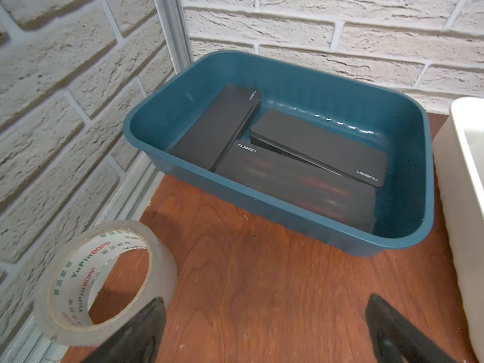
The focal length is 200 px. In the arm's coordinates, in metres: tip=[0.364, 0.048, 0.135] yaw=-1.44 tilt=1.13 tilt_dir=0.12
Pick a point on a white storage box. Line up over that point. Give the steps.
White storage box: pixel (453, 204)
Spot straight below the gripper: (265, 330)
Error right in the picture ≈ 0.227 m
Error up in the picture ≈ 0.118 m
Picture right, in the arm's axes = (cos(yaw), sin(yaw)) = (cos(-1.44), sin(-1.44)) = (0.130, -0.991)
Picture up, in the arm's axes = (-sin(yaw), cos(yaw)) = (0.991, 0.130)
Move = error right · picture right + error up · picture up = 0.227 · (0.130, -0.991) + 0.118 · (0.991, 0.130) = (0.146, -0.210) m
Goal = tip + move = (0.364, 0.048) + (0.146, -0.210) = (0.510, -0.162) m
Distance to move = √(0.146² + (-0.210)²) = 0.256 m
Lined up to begin with (within 0.02 m)? 0.256 ≥ 0.02, so no
